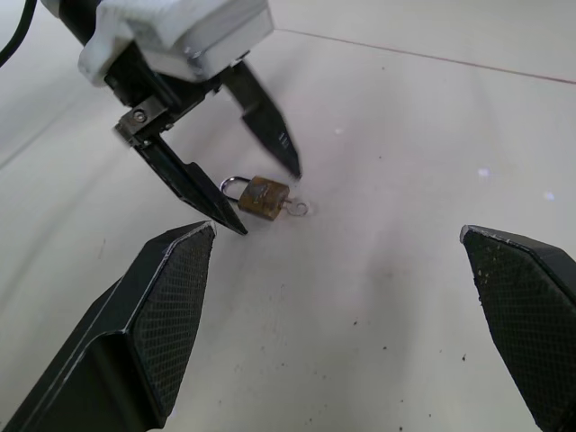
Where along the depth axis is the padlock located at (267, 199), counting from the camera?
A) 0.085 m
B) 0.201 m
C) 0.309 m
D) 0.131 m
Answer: B
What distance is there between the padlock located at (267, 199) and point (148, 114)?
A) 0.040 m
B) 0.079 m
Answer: B
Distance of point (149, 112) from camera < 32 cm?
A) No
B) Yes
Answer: B
